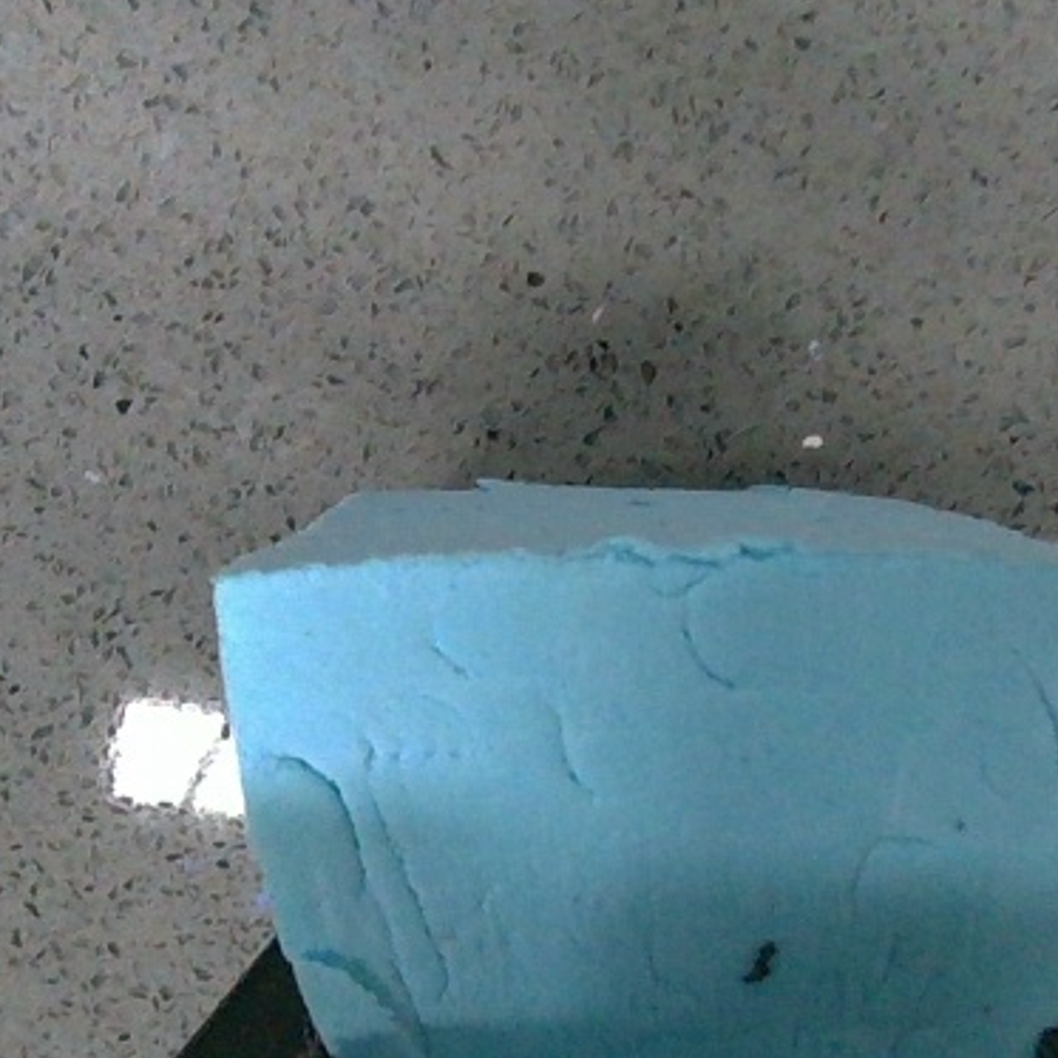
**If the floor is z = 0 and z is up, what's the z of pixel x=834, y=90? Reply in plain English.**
It's 0.0 centimetres up.

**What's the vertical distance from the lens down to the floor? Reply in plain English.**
It's 19.3 centimetres up.

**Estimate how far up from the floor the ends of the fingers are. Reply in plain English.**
The tips are 9.5 centimetres up.

